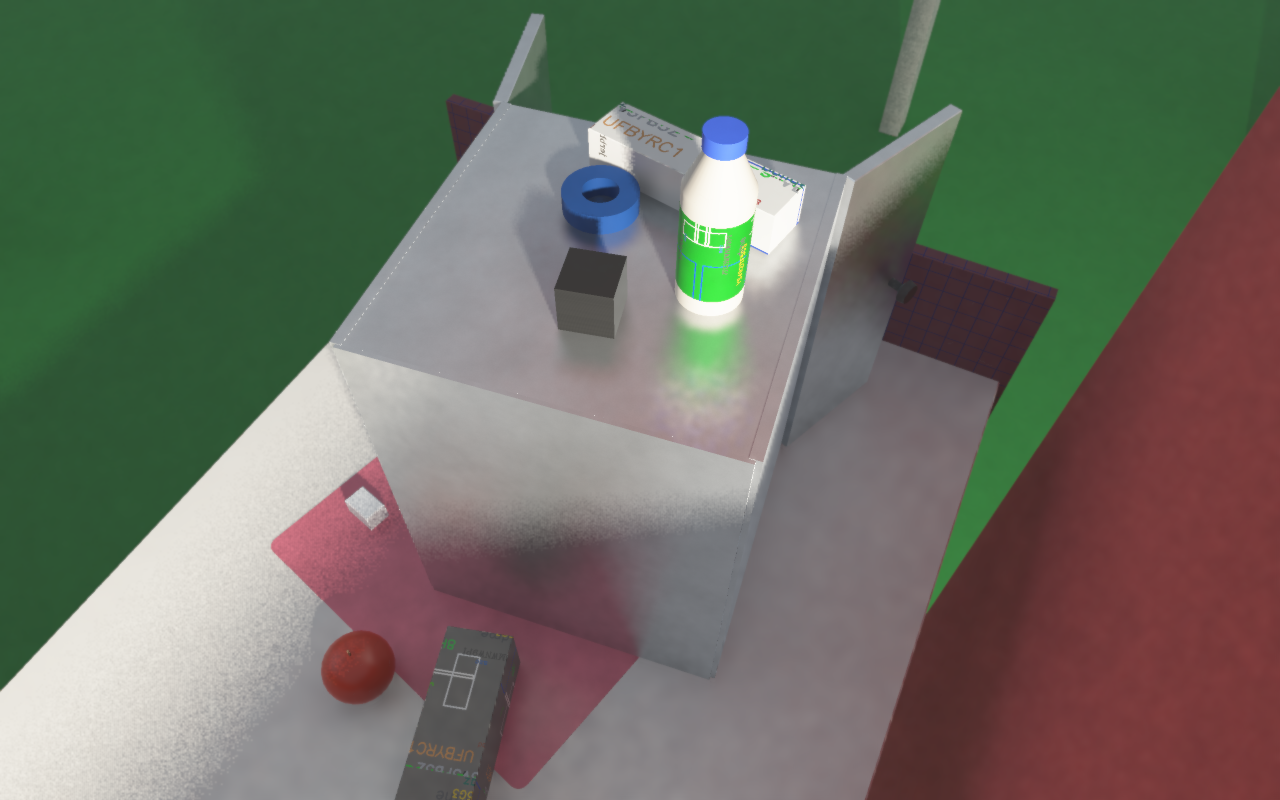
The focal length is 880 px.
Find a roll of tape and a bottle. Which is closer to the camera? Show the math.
Roll of tape: at (605, 212), depth ~ 71.6 cm
Bottle: at (716, 221), depth ~ 59.9 cm
Depths: 59.9 < 71.6
Closer: bottle
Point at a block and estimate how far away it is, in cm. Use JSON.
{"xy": [367, 508], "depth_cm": 102.4}
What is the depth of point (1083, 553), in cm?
81.8
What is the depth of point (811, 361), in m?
0.979
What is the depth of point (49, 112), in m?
2.911
